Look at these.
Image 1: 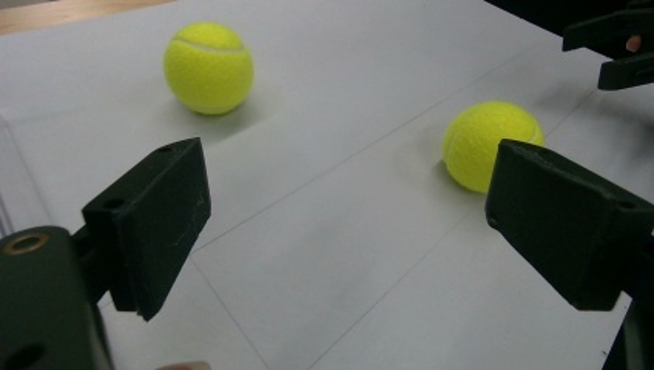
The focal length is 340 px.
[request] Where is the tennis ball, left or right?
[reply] left
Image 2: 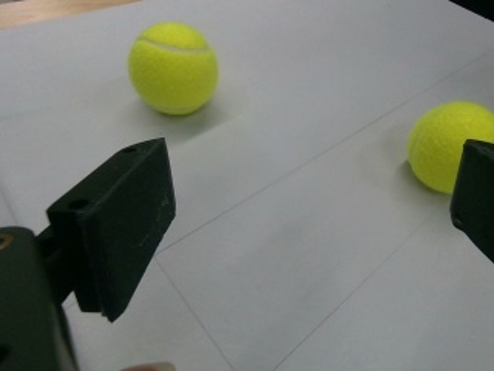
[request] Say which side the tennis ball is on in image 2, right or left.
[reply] left
